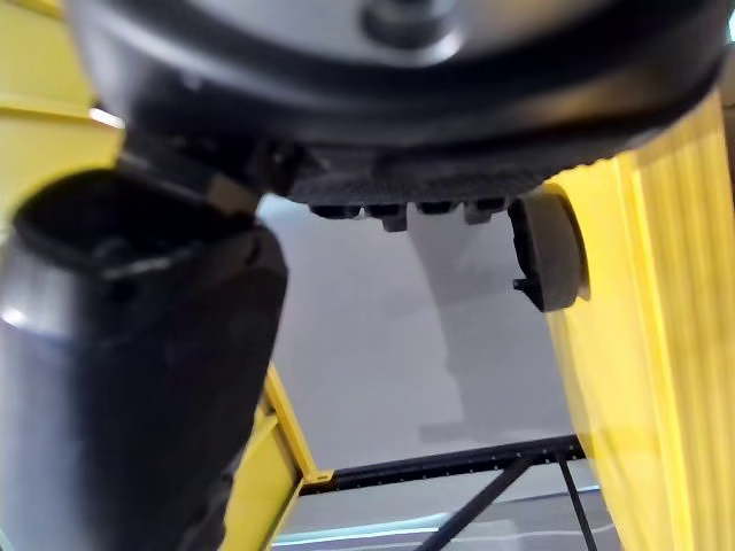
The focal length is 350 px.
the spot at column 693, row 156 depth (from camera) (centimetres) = 13.4
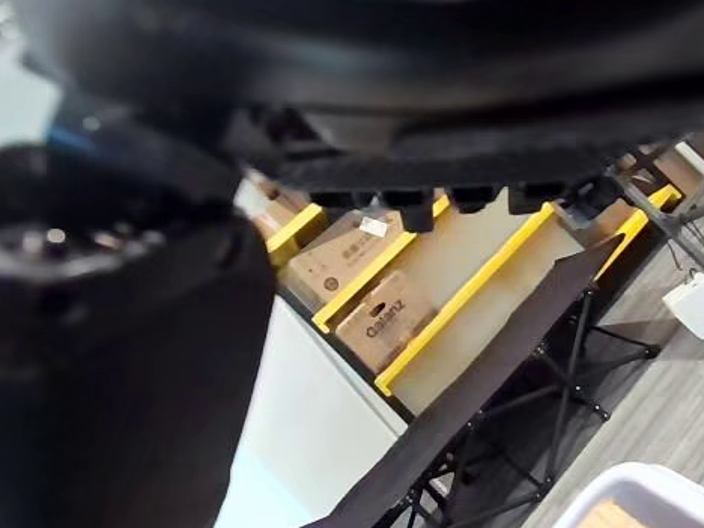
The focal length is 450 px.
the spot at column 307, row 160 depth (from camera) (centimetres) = 6.2
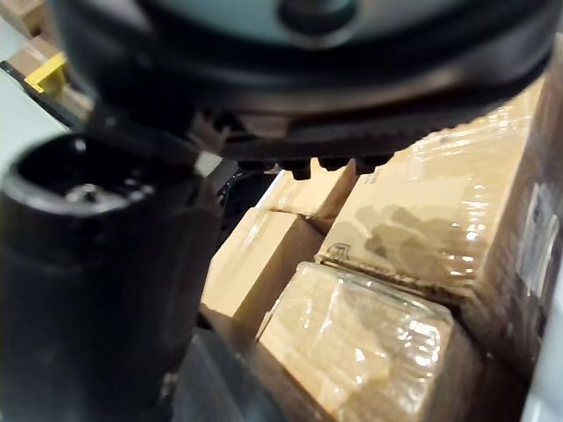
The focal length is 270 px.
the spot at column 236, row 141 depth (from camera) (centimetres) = 6.2
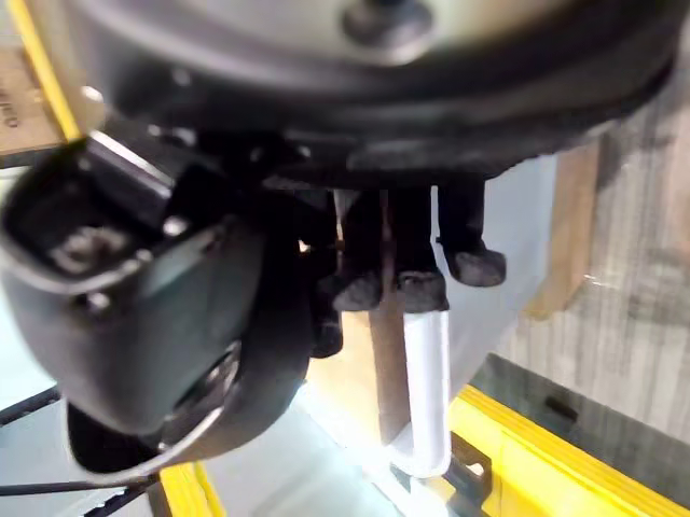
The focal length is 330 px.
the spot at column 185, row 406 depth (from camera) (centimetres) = 8.3
